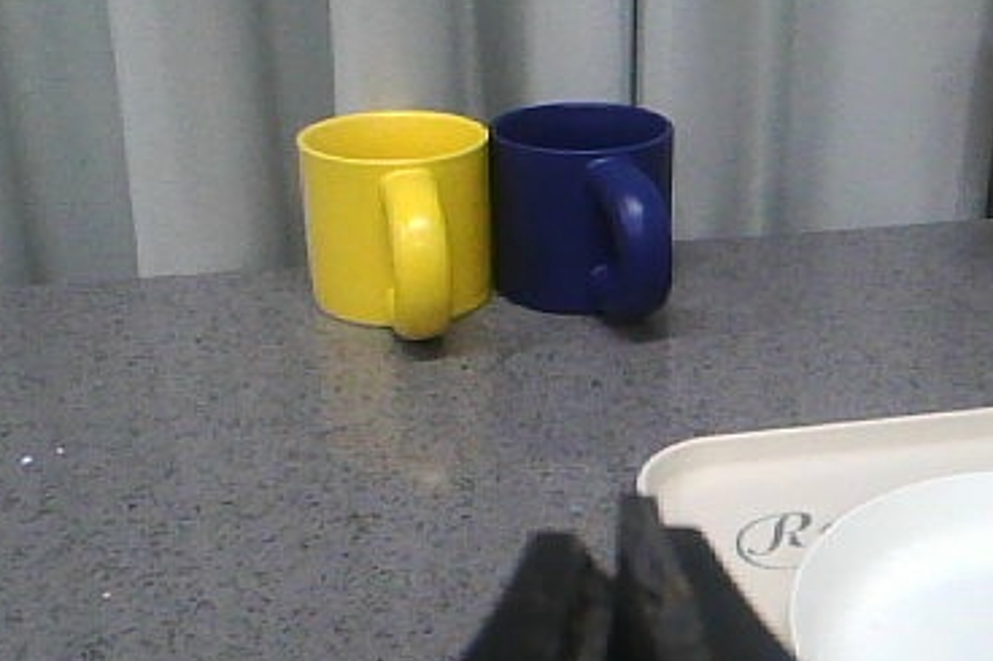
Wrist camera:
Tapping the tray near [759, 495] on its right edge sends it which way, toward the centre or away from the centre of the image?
toward the centre

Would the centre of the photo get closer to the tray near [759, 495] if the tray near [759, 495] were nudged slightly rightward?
no

